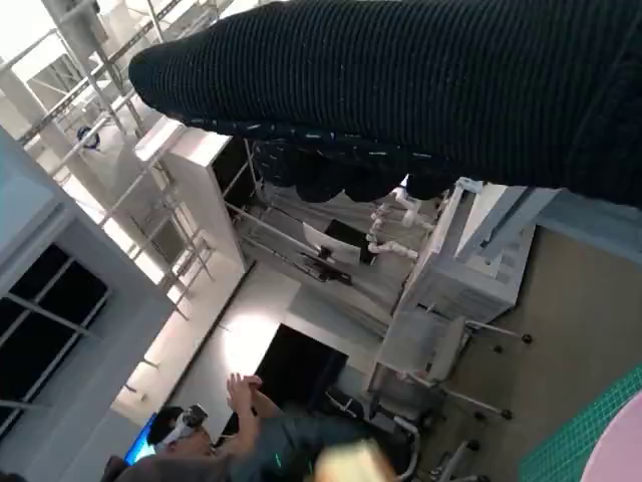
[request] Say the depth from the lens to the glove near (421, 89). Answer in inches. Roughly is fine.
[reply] 3 inches
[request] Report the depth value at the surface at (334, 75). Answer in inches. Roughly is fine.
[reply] 3 inches
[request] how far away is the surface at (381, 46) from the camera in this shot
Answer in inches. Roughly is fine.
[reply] 3 inches
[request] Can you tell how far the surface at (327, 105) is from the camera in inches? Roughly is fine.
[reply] 3 inches
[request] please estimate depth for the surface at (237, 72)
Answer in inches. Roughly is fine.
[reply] 3 inches
